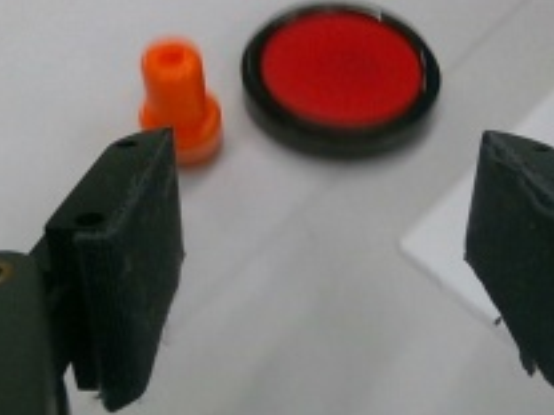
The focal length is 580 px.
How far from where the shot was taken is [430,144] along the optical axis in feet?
0.647

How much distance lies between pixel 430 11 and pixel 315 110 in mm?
84

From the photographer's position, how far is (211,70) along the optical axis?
0.215 metres

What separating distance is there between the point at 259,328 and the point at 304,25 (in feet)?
0.374

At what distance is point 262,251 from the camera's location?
6.77 inches

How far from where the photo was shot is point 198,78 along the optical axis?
0.168 meters

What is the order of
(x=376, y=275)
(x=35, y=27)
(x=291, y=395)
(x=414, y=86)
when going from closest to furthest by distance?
(x=291, y=395)
(x=376, y=275)
(x=414, y=86)
(x=35, y=27)

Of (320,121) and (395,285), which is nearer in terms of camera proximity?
(395,285)

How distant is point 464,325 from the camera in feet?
0.524

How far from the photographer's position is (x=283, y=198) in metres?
0.183

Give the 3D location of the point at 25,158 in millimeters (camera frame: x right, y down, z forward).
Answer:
(-82, -16, 190)

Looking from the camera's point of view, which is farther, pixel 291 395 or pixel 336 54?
pixel 336 54

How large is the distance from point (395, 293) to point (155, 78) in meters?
0.091

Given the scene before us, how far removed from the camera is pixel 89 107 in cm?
20.3

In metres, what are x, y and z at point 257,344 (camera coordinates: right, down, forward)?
(-0.005, 0.037, 0.155)

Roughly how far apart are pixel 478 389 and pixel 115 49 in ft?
0.562

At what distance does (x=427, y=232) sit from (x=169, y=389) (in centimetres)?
8.9

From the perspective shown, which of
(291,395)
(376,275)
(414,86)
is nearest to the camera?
(291,395)

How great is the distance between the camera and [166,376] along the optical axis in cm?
15.0

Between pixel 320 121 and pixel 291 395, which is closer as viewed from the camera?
pixel 291 395

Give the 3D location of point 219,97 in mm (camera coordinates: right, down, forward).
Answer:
(-20, -39, 208)

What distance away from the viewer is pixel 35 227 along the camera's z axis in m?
0.174
